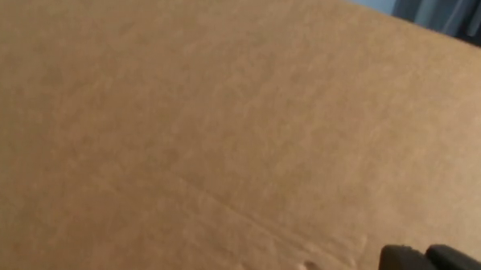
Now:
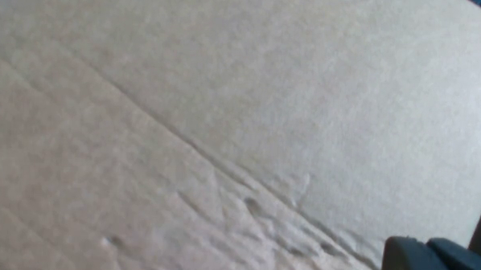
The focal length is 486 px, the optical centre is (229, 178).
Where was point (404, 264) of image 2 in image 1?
on the gripper
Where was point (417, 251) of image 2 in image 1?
on the gripper
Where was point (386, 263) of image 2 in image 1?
on the gripper
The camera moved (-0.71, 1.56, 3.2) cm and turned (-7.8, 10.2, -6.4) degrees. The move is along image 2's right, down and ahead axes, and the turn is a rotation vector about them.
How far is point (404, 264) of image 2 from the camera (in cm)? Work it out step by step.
In image 1: it moves with the camera, so can't triangulate
Depth by eye ≈ 10.2 cm
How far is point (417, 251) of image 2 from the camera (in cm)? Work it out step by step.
In image 1: it moves with the camera, so can't triangulate
Depth by eye ≈ 11.1 cm
